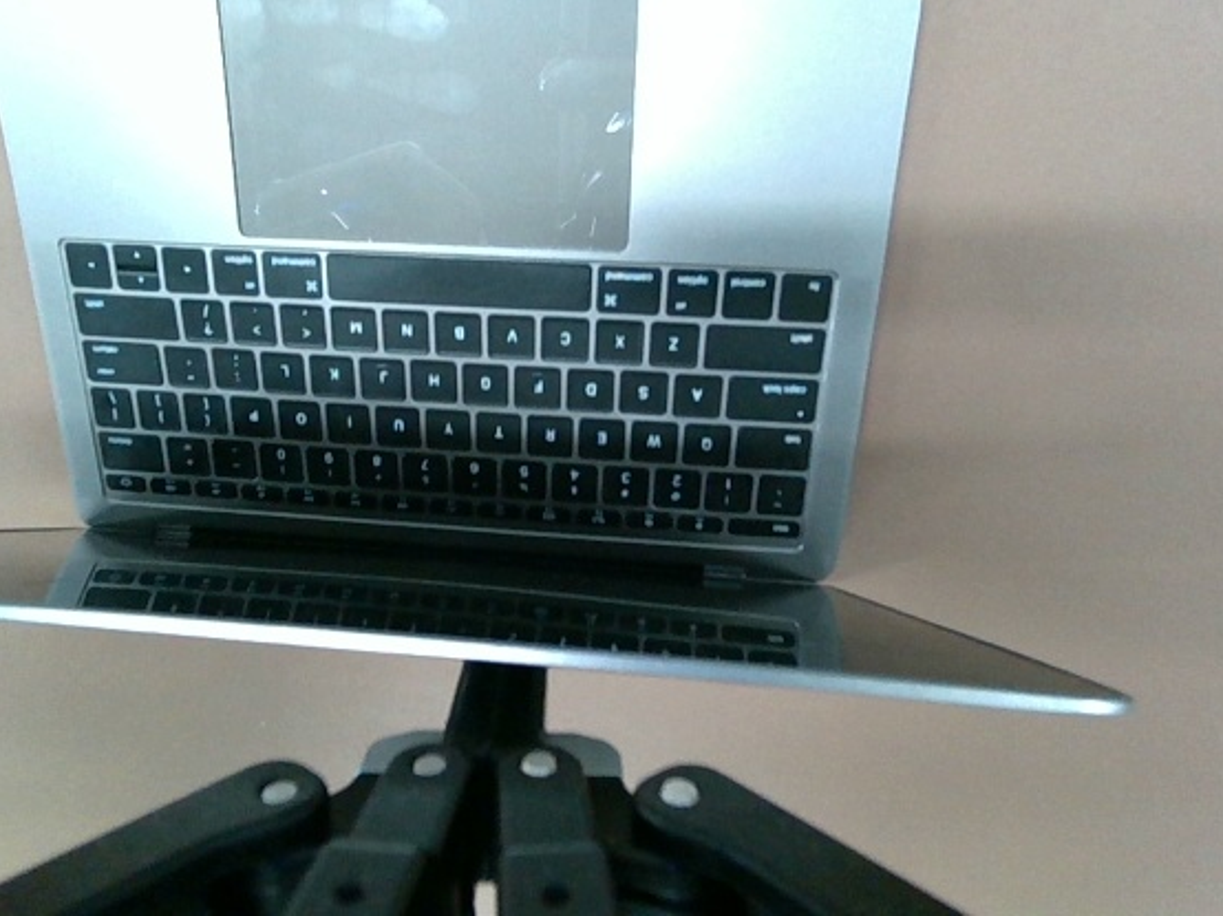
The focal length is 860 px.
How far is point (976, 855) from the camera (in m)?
0.367
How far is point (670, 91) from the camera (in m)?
0.268
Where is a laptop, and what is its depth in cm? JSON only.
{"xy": [455, 285], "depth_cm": 29.6}
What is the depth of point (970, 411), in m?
0.301
